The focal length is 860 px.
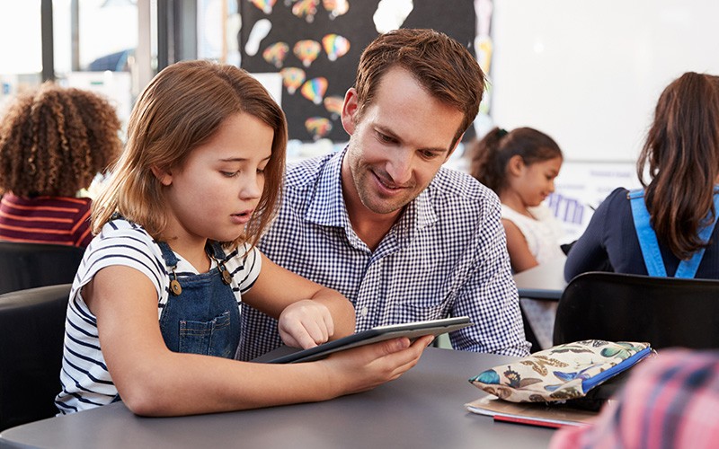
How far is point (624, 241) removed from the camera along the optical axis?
2.13 m

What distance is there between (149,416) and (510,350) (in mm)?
932

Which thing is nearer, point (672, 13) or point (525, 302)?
point (525, 302)

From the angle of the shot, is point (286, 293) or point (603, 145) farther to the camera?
point (603, 145)

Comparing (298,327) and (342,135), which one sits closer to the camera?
(298,327)

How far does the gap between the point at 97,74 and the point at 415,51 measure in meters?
3.80

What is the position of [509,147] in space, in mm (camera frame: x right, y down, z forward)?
(614, -316, 3529)

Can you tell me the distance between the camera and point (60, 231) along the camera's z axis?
2.48m

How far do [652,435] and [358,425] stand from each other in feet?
2.11

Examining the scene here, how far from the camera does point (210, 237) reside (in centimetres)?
127

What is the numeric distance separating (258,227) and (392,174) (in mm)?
255

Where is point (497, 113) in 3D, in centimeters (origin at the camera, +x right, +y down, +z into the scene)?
(74, -60, 462)

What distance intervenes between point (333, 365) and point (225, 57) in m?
4.46

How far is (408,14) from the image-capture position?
4832mm

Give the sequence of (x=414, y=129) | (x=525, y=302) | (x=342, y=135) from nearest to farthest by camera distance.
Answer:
(x=414, y=129) < (x=525, y=302) < (x=342, y=135)

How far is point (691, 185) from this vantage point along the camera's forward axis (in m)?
2.09

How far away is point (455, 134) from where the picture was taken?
160 centimetres

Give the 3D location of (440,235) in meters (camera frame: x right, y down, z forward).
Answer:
(0.16, 0.02, 1.69)

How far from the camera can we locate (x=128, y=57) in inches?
197

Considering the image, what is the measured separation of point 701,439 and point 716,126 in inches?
79.2

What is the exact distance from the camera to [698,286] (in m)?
1.58

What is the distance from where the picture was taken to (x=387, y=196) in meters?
1.55

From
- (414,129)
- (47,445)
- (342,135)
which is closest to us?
(47,445)
